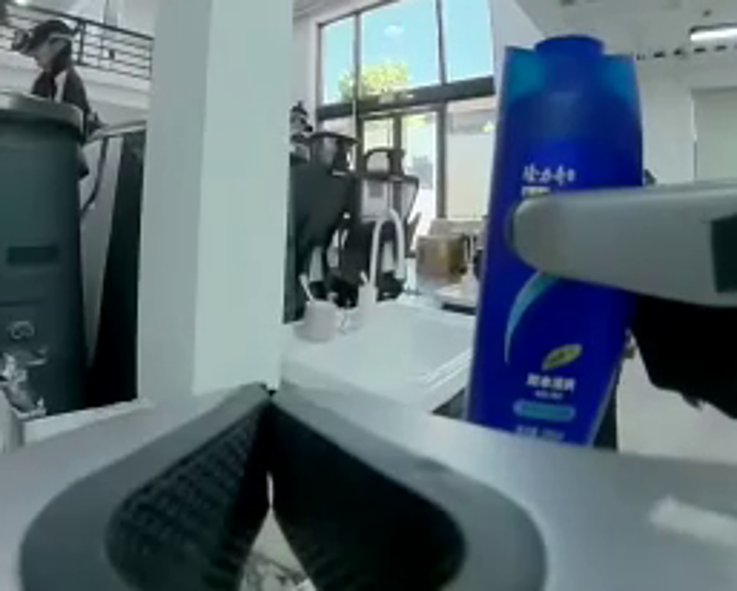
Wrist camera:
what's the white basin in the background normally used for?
It's a sink, used for washing things with water.
Determine the distance from the blue bottle near (546, 354) to the point at (354, 233). Roughly is fine. Spell it out.
Seven feet
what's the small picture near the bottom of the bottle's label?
It's a yellow-green leaf.
Work out how far the point at (354, 233) is from the camera's viewpoint. Roughly is fine. Spell it out.
Seven feet
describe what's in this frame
A gripper's dark jaws are in the foreground, with a blue bottle held by another grey gripper finger on the right, and a white sink, a white pillar and large windows behind.
